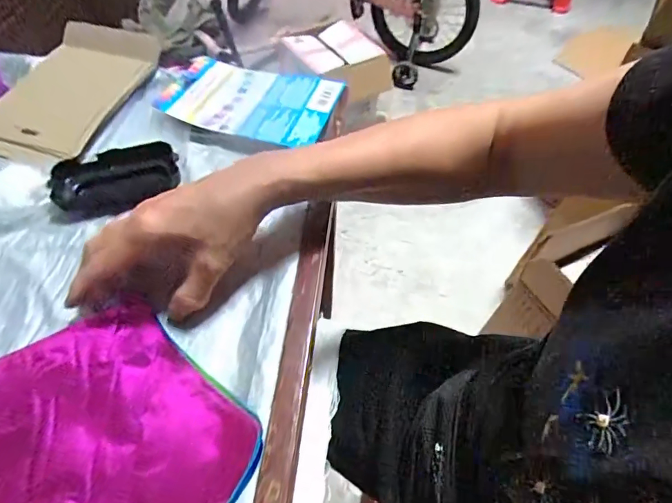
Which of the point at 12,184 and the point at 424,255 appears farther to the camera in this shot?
the point at 424,255

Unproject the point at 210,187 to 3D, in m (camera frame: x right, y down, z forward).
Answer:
(-0.091, -0.047, 0.319)

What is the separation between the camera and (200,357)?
330mm

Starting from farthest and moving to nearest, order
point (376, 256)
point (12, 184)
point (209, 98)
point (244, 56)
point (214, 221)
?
point (244, 56) > point (376, 256) > point (209, 98) > point (12, 184) > point (214, 221)

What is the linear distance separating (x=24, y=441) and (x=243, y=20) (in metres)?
2.164

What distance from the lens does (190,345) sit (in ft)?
1.104

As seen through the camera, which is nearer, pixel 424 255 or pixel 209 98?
pixel 209 98

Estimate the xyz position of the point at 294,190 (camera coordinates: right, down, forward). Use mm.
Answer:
(-31, -46, 326)

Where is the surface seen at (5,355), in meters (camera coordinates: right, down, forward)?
(-0.246, 0.078, 0.326)

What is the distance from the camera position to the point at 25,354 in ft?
1.074

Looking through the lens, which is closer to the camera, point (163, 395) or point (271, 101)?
point (163, 395)

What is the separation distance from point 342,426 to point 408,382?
0.086 meters

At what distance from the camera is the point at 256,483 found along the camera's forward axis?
0.897 ft

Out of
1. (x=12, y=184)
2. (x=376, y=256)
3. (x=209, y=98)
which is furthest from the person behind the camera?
(x=376, y=256)

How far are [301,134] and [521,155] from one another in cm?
20.9

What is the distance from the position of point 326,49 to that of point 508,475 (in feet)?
3.921

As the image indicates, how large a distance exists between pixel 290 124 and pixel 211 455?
31.1 cm

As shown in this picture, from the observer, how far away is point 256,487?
0.272 meters

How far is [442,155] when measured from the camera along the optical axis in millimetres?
356

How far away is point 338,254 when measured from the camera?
1.191 m

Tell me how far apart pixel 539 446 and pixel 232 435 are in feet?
0.862

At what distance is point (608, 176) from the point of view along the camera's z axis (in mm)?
345

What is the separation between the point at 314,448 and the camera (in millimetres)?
473
